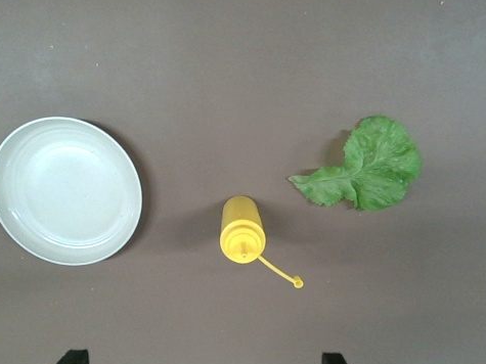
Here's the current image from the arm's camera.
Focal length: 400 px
Question: If the robot exchanged the positions of the yellow squeeze bottle at (243, 230) and the leaf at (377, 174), would the yellow squeeze bottle at (243, 230) appear on the right or left of the leaf?
Answer: right

Question: If I'm facing the camera, should I look to my right or left of the leaf to find the yellow squeeze bottle at (243, 230)?
Answer: right

Question: If a horizontal line swept up the image from its bottom edge, which would it touch first, the leaf or the yellow squeeze bottle at (243, 230)?
Answer: the yellow squeeze bottle

Question: If the picture loses rows of pixels from its top, does the leaf outlast the yellow squeeze bottle at (243, 230)?
Answer: no

